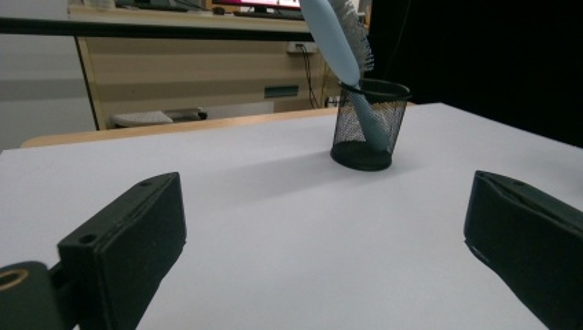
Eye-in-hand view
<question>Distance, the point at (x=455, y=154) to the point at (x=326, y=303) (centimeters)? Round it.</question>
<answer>35 cm</answer>
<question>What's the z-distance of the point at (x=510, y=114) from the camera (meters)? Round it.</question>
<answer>1.24 m</answer>
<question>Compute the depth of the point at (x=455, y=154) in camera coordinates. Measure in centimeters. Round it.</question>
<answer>45 cm</answer>
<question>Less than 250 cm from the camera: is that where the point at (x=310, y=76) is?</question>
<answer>yep</answer>
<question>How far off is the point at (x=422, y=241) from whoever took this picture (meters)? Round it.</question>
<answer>0.26 m</answer>
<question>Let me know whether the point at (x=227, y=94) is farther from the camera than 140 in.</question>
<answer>nope</answer>
